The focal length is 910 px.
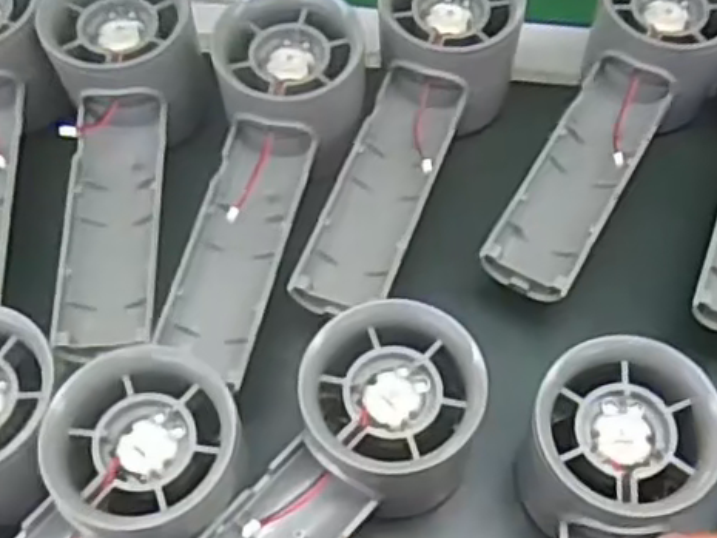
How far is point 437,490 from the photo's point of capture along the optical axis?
318mm

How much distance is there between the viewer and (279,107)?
0.350 metres

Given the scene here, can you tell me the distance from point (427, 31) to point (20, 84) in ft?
0.529

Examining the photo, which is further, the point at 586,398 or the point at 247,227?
the point at 247,227

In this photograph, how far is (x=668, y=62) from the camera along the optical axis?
357 mm

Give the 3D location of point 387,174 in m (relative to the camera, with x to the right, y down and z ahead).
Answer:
(0.012, -0.037, 0.362)

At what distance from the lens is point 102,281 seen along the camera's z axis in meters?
0.340

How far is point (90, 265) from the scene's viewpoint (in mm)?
340

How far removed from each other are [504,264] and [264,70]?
118mm

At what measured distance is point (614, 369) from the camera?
0.287 meters

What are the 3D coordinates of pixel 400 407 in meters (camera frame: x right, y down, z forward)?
(0.013, 0.044, 0.287)

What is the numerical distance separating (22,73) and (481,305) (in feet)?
0.664

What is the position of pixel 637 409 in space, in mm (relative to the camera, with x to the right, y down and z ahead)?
(89, 45, 284)

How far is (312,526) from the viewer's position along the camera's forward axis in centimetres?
29.2

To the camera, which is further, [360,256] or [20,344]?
[360,256]

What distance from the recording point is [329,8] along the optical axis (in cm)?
35.5

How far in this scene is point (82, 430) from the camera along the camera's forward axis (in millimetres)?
279

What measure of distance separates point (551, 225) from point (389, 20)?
100 mm

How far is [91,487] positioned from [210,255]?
10.4 centimetres

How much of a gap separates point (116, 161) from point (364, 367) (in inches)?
5.45

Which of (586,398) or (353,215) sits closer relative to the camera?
(586,398)
